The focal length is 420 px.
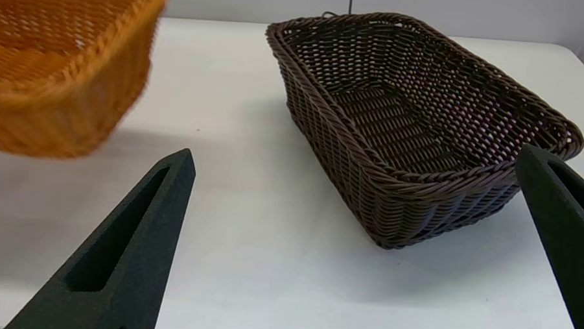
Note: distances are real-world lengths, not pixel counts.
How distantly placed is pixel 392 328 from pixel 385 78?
326mm

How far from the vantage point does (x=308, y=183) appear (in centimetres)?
39.2

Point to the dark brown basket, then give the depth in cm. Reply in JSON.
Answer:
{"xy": [412, 117], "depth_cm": 46.3}

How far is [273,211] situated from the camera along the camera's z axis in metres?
0.361

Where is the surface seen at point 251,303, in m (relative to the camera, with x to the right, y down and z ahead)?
(-0.028, 0.096, 0.287)

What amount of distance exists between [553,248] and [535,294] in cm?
23.5

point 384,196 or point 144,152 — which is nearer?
point 384,196

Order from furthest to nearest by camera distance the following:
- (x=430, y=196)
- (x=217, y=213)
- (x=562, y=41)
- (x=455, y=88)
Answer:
(x=562, y=41) > (x=455, y=88) > (x=217, y=213) > (x=430, y=196)

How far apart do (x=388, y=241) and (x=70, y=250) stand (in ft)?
0.799

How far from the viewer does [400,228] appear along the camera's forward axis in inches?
11.65

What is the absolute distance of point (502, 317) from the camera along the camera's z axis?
0.897 ft

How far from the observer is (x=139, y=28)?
0.301 m

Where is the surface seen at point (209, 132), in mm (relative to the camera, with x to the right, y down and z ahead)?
(-89, -34, 463)

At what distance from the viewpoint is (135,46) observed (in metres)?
0.307

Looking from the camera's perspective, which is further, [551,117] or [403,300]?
[551,117]

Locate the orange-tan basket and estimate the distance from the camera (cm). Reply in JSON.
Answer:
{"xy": [23, 51], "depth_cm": 44.0}

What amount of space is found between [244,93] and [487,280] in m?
0.358

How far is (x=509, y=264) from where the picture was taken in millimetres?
310

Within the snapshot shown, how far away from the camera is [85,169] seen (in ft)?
1.345
